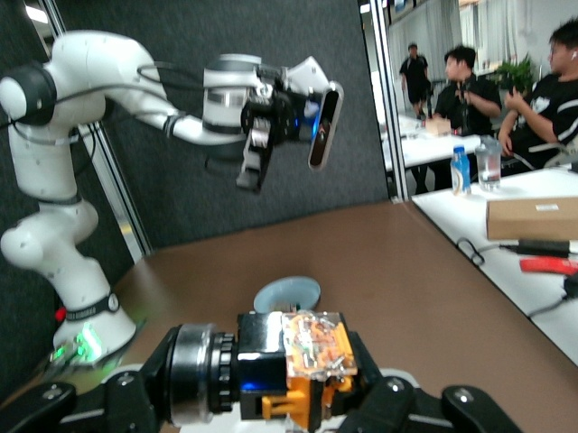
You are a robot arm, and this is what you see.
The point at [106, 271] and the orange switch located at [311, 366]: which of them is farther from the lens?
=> The point at [106, 271].
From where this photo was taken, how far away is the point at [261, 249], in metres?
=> 1.34m.
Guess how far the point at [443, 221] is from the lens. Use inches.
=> 47in.
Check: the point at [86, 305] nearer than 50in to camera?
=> Yes.
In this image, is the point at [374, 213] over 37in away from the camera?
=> Yes.
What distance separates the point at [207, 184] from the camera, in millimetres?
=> 1530mm.
